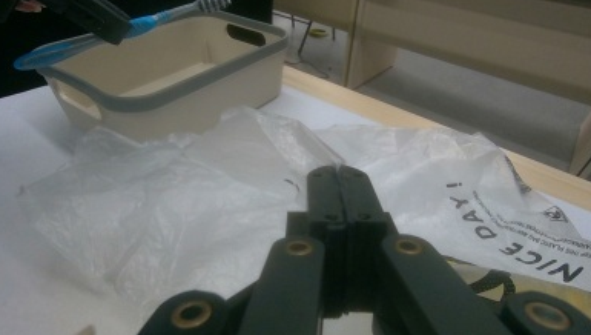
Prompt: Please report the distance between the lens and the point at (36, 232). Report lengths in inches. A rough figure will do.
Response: 12 in

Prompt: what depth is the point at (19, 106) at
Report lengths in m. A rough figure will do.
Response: 0.46 m

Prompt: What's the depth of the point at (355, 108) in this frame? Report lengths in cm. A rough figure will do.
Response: 52 cm

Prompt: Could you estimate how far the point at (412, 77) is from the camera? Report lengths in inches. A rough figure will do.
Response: 87 in

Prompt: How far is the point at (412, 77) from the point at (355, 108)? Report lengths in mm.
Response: 1896 mm

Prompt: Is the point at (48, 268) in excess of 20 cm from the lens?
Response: yes

